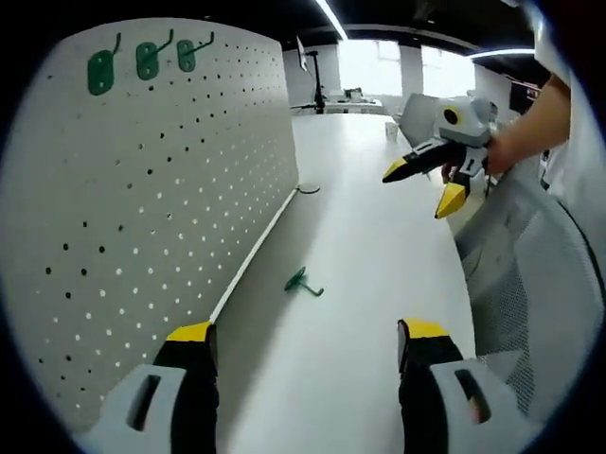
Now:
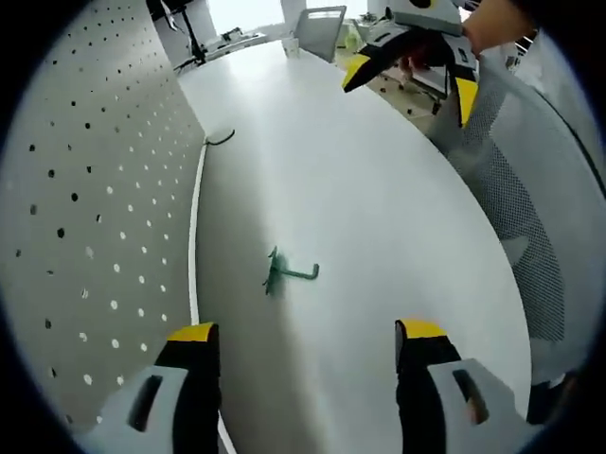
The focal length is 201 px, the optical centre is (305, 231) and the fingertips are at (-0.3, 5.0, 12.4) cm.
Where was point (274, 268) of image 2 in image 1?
[297, 280]
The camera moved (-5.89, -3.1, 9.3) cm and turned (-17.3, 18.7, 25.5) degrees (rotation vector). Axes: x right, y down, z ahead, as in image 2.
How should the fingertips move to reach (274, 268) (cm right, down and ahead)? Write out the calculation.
Same point in image 1: (297, 280)
Lens distortion: small
Without the rotation = (297, 280) rotated by (17.3, -18.7, -25.5) degrees = (241, 234)
Shift in y = 234 - 268 = -34 px
Pixels from centre = 234 - 231 = 3 px
Depth = (focal length * move down - pixels from centre * move ahead) / shift = (201 * (-3.1) - 3 * 9.3) / (-34) = (-623.1 - 27.9) / (-34) = -651 / (-34) = 19.1 cm
Right of the camera = (x - centre x) * depth / focal length = (274 - 305) * 19.1 / 201 = -2.9 cm
Down from the camera = (y - centre y) * depth / focal length = (268 - 231) * 19.1 / 201 = 3.5 cm
Offset = (right, down, depth) - fingertips = (-2.9, 3.5, 19.1) - (-0.3, 5.0, 12.4) = (-2.6, -1.5, 6.7) cm
If I closed now, would that point be between the fingertips? no
